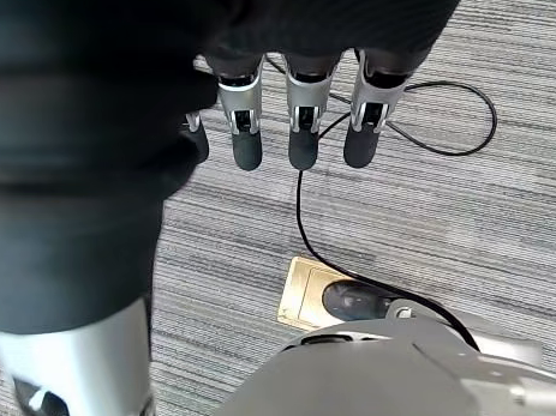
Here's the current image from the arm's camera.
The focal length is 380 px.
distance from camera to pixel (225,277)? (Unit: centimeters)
approx. 59 centimeters
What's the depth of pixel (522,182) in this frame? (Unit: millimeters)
approx. 555 millimeters
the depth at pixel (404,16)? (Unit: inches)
approx. 3 inches
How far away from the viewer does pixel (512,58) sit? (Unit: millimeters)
approx. 577 millimeters
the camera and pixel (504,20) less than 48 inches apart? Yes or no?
yes
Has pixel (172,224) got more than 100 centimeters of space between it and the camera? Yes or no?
no
